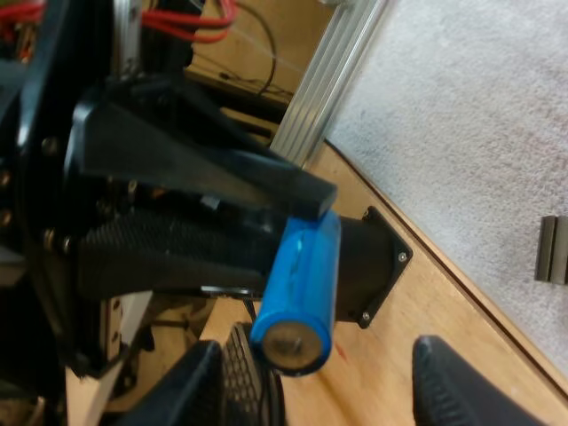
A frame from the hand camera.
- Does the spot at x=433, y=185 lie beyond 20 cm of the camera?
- Yes
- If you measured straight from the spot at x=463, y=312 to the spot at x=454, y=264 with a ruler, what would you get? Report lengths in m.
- 0.039 m
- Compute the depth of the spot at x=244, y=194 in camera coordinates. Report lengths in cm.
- 16.1 cm
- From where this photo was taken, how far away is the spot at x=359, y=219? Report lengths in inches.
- 20.0 in
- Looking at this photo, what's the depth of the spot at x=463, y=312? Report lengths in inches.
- 16.5 in
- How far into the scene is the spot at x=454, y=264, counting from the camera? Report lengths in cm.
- 43.6 cm
